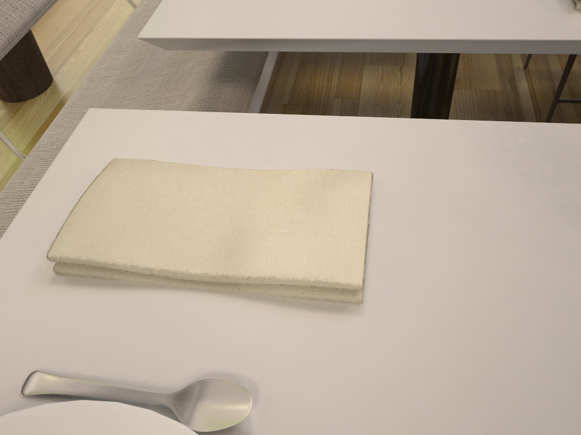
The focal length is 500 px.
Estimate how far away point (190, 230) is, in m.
0.450
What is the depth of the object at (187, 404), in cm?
36.3
